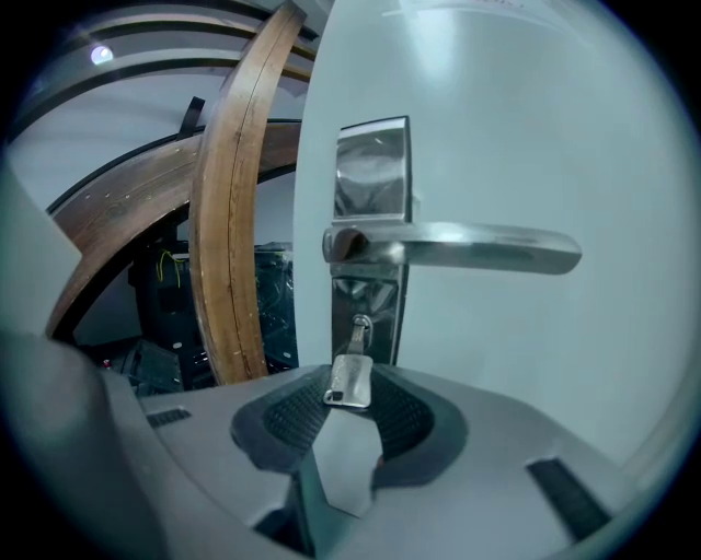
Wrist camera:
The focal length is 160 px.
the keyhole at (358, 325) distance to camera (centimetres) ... 14.6
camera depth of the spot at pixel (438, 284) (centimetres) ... 12.0
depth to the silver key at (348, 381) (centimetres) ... 10.0
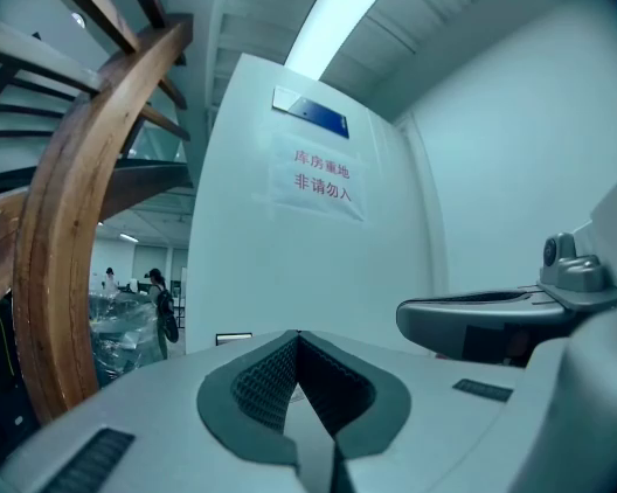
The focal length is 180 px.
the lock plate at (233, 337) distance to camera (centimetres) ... 29.7
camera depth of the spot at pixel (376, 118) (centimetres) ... 68.3
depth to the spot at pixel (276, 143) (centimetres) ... 40.4
